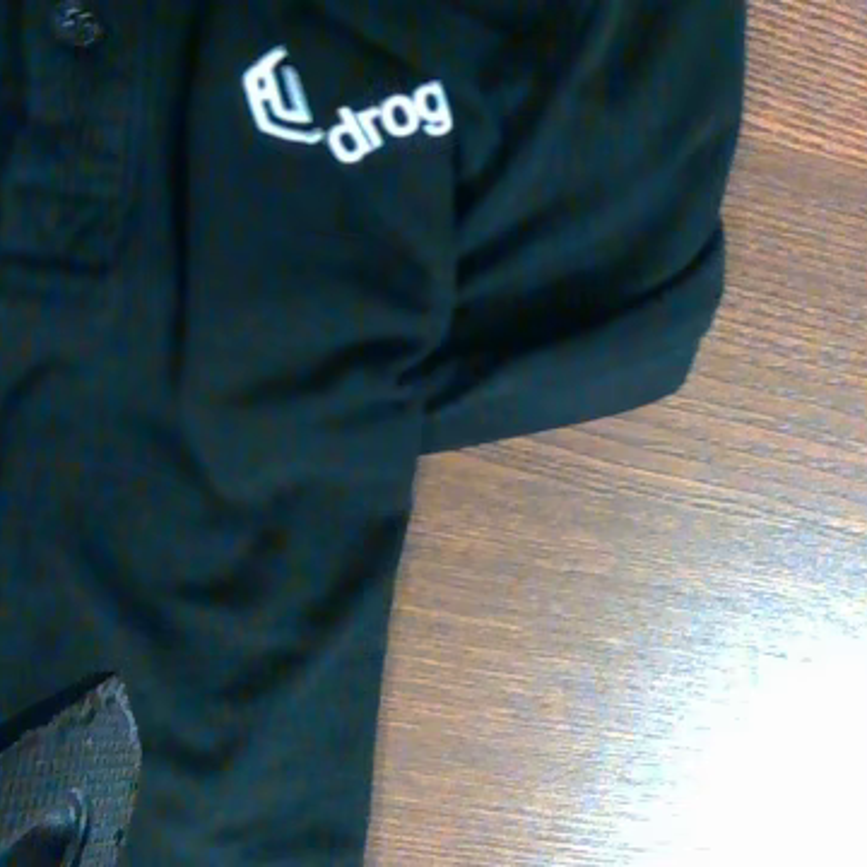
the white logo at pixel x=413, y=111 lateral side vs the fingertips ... Left.
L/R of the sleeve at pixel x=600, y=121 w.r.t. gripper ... Right.
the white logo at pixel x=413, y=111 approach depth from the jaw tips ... 126 mm.
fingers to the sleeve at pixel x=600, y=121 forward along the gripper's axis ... 130 mm.
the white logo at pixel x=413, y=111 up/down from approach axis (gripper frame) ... Up 60 mm.
